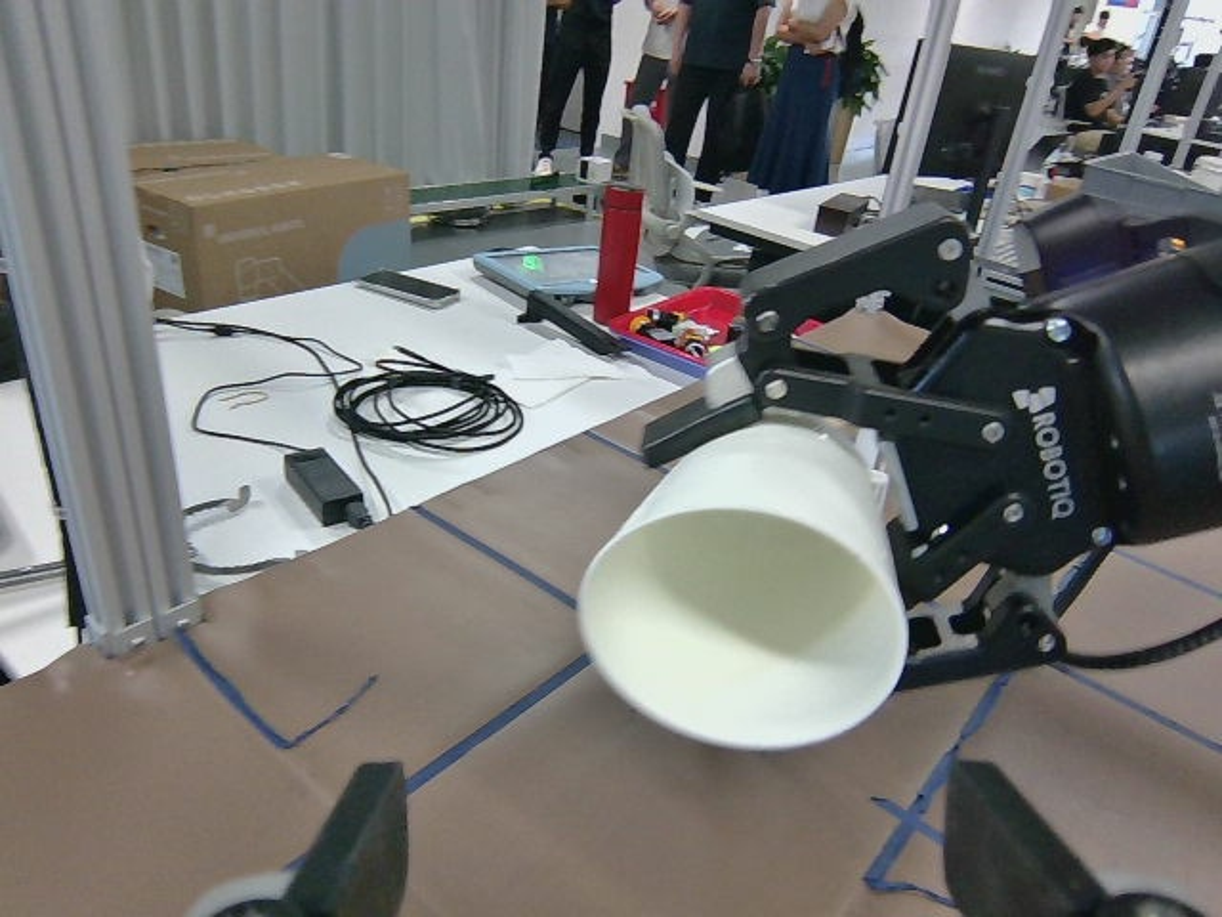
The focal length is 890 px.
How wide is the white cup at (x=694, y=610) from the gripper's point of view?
Approximately 4 in.
